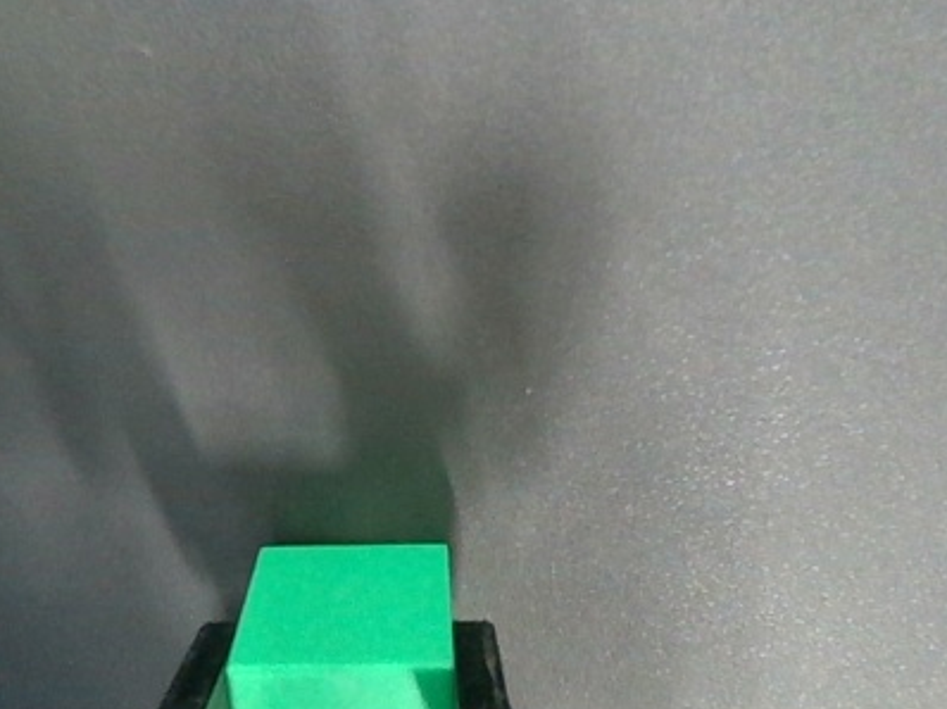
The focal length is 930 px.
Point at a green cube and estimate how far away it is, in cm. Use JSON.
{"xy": [343, 688], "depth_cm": 14.0}
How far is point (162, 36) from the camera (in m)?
0.141
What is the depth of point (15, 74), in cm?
14.5
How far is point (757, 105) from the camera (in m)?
0.137
